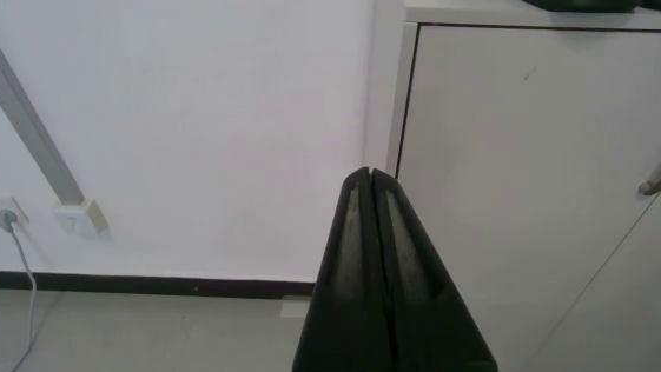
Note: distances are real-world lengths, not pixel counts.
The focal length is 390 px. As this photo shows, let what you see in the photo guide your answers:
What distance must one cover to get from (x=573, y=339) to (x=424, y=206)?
388 mm

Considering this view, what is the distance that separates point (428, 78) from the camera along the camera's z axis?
0.987ft

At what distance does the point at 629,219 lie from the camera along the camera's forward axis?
0.399 m

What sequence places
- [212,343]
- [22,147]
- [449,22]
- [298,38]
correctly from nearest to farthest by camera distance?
1. [449,22]
2. [298,38]
3. [22,147]
4. [212,343]

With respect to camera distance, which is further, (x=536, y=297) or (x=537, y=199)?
(x=536, y=297)

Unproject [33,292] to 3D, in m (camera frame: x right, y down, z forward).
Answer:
(-0.734, 0.264, 0.937)

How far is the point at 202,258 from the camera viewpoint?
0.909 meters

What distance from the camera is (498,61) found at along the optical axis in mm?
292

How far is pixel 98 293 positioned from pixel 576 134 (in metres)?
1.106

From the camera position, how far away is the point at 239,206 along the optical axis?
804 mm

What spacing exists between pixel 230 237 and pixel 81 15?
487 millimetres

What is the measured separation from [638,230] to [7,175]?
105.9 cm

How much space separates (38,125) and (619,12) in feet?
2.782

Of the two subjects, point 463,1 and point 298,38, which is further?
point 298,38

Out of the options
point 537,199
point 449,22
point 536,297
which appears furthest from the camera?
point 536,297

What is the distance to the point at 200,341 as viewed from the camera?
916 mm

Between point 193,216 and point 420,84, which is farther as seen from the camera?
point 193,216

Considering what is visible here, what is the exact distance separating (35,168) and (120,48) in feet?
1.118

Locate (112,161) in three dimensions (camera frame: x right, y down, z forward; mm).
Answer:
(-422, -46, 743)

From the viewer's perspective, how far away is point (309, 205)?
2.612 ft

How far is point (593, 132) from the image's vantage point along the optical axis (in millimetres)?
332

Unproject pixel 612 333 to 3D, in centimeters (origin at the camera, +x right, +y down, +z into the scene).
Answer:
(42.1, 22.2, 54.9)

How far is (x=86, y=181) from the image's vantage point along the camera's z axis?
2.544ft
